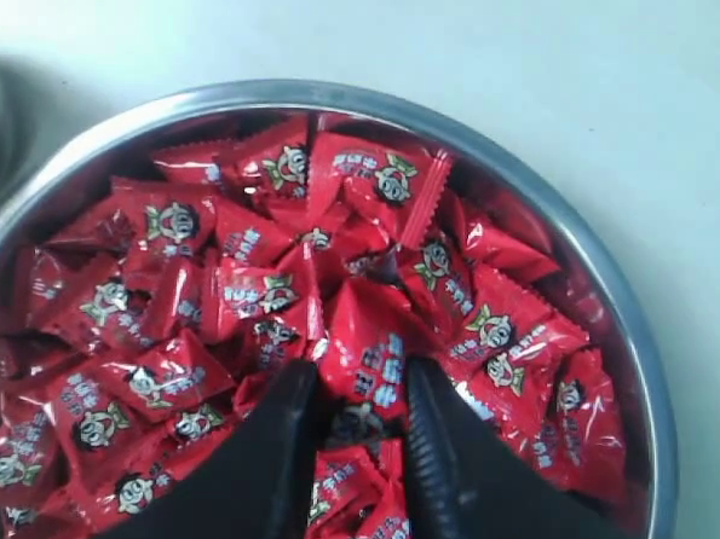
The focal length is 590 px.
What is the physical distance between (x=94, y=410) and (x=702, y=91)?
0.230 meters

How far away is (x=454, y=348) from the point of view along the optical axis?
201mm

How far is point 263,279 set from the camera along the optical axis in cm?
18.8

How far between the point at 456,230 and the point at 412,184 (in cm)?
2.5

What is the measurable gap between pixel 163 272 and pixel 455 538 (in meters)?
0.140

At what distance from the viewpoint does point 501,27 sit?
204mm

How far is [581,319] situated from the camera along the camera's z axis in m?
0.191

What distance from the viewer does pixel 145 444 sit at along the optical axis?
207mm

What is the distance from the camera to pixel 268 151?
0.610ft

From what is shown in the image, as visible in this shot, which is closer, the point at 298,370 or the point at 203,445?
the point at 298,370

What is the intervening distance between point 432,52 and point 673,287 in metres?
0.117

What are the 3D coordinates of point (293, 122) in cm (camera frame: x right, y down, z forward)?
(-2.1, -4.5, 18.3)

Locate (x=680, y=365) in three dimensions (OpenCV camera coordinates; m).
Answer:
(0.112, 0.033, 0.211)

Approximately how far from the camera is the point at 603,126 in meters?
0.205

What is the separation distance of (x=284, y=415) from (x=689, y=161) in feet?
0.582

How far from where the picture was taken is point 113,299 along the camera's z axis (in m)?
0.202

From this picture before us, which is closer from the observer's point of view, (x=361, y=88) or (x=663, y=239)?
(x=361, y=88)

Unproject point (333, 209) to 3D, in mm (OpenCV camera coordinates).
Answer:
(-8, -18, 180)

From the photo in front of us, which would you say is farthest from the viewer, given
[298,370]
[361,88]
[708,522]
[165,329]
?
[708,522]

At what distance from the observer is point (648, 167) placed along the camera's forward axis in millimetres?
205

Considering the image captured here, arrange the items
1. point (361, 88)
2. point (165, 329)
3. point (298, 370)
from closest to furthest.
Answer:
point (298, 370), point (361, 88), point (165, 329)

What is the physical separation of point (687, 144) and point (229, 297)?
0.163m

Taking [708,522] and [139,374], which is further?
[708,522]
